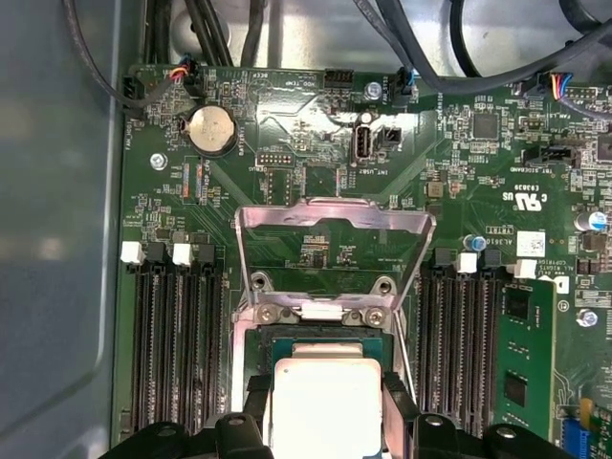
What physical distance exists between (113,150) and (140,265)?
0.170 feet

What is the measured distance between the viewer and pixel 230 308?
166 mm

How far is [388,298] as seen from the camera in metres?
0.167

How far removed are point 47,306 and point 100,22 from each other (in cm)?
11.2

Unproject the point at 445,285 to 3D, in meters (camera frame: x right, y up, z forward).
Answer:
(0.062, -0.023, 0.166)

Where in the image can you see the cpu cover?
[335,211]

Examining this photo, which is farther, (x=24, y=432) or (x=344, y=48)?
(x=344, y=48)

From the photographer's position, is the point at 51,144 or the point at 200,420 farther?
the point at 200,420

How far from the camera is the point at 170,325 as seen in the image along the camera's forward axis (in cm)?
16.4

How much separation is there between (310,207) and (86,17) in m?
0.114

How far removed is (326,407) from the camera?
0.145m

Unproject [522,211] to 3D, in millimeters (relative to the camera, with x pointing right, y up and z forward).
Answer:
(99, 10, 171)

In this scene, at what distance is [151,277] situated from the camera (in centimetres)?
16.4

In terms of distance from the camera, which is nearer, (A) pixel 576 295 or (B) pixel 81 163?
(B) pixel 81 163

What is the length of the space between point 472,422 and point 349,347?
68mm

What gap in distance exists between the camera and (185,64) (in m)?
0.151

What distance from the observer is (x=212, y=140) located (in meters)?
0.163

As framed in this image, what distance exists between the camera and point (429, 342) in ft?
0.546
